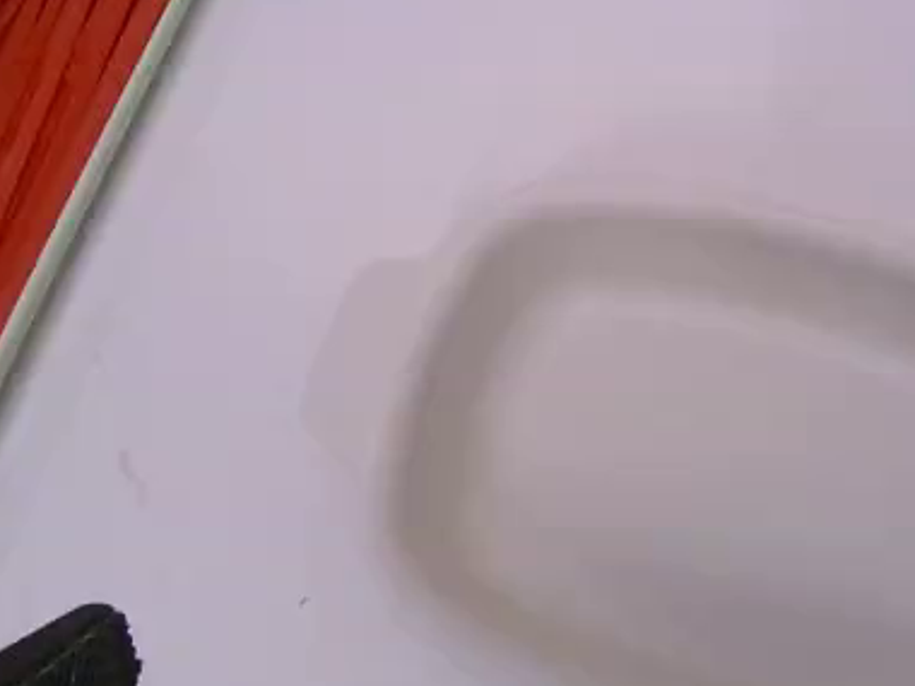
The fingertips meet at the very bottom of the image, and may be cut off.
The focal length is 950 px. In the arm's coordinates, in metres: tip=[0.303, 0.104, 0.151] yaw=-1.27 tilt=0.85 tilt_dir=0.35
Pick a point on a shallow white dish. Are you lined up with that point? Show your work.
Shallow white dish: at (745, 477)
Spot straight below the gripper: (630, 683)
Offset right in the image: about 0.035 m
Offset up in the image: about 0.057 m
Image right, in the arm's axes = (cos(yaw), sin(yaw)) = (cos(-1.27), sin(-1.27)) = (0.296, -0.955)
Image up, in the arm's axes = (-sin(yaw), cos(yaw)) = (0.955, 0.296)
Move = offset right * image right + offset up * image up = 0.035 * (0.296, -0.955) + 0.057 * (0.955, 0.296) = (0.065, -0.017) m
New position = tip + move = (0.303, 0.104) + (0.065, -0.017) = (0.368, 0.087) m
Distance to move = sqrt(0.065^2 + (-0.017)^2) = 0.067 m
Lined up (within 0.02 m)? 0.067 >= 0.02, so no
